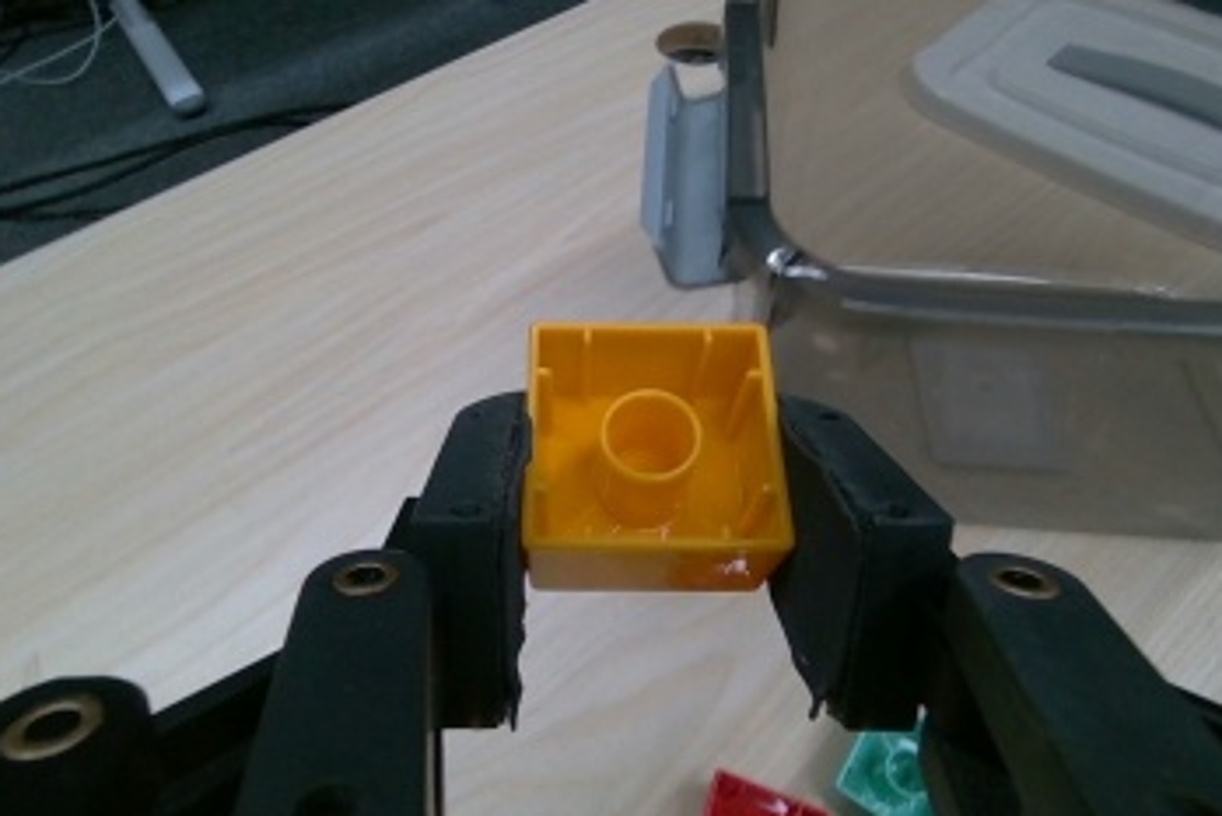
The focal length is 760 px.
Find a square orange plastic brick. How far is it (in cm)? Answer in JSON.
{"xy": [656, 485], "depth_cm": 9.3}
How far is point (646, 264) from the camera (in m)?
0.355
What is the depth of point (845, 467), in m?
0.084
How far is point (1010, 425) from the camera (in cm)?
20.9
